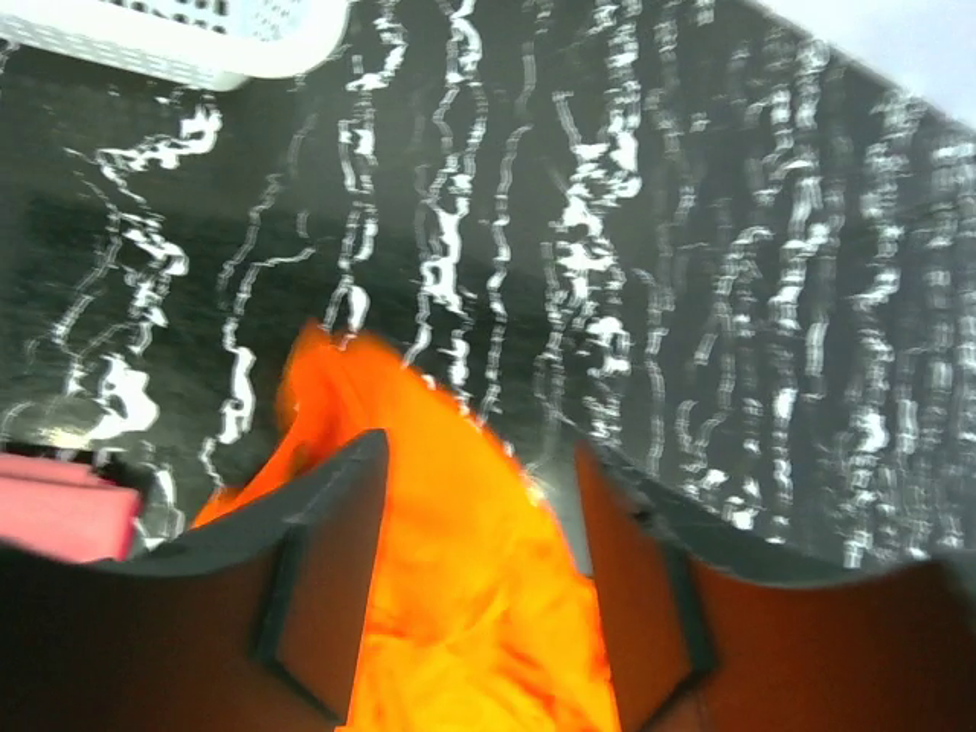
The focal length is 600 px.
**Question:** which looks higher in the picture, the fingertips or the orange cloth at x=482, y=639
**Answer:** The fingertips

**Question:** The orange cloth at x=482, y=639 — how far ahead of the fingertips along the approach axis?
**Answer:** About 2.9 centimetres

